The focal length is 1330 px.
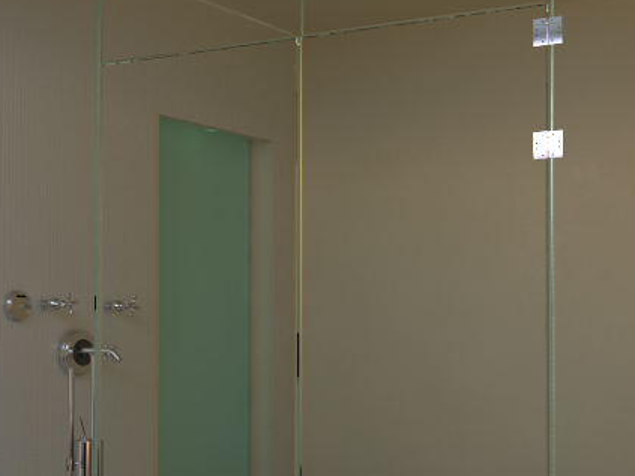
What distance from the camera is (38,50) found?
13.5 ft

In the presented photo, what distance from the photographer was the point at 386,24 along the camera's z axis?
3567mm

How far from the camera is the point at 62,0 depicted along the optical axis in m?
4.09

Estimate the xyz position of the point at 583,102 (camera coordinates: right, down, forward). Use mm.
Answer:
(629, -320, 3292)

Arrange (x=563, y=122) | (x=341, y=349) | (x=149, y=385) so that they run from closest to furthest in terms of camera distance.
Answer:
(x=563, y=122), (x=341, y=349), (x=149, y=385)

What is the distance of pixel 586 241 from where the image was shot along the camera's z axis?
128 inches

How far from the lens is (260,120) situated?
12.2 ft

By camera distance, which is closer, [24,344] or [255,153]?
[255,153]

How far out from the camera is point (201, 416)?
373 cm

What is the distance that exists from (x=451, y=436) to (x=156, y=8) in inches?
59.8

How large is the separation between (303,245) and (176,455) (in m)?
0.72

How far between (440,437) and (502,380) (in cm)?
22

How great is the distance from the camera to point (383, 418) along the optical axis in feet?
11.4

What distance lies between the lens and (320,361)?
3.57 m

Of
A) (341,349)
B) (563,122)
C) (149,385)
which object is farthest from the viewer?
(149,385)

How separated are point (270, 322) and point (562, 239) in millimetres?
828

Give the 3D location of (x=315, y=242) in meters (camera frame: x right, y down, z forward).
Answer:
(-0.01, 0.01, 3.60)

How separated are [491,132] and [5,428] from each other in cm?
178

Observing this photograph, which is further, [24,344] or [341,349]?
[24,344]

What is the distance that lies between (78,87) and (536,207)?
1490mm

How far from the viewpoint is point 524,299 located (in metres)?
3.32

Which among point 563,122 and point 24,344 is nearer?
point 563,122

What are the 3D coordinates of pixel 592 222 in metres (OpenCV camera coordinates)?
(0.65, -0.03, 3.25)
